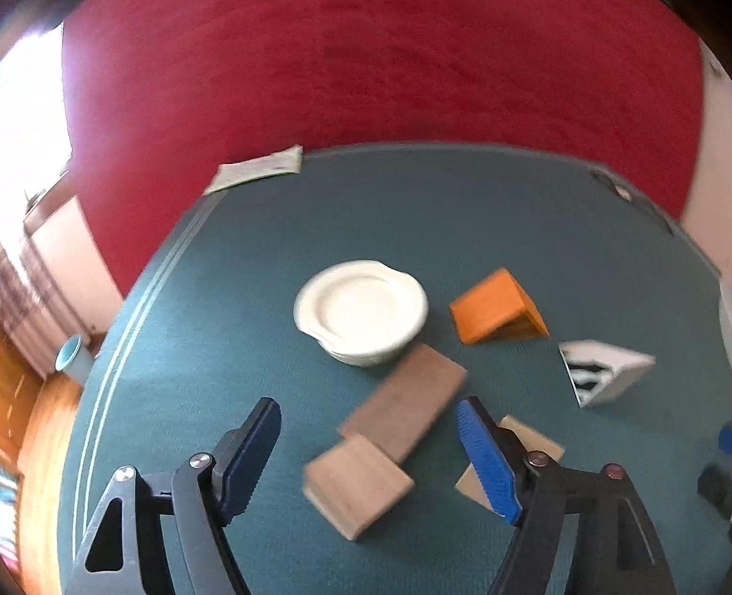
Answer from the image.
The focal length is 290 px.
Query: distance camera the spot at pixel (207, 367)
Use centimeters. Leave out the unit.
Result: 15.4
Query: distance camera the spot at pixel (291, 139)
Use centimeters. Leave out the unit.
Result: 43.1
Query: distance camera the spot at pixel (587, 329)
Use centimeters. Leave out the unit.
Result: 14.9
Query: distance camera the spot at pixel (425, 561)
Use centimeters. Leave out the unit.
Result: 7.7
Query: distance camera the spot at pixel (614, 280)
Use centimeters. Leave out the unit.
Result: 18.0
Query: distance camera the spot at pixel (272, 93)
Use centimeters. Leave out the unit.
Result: 37.5
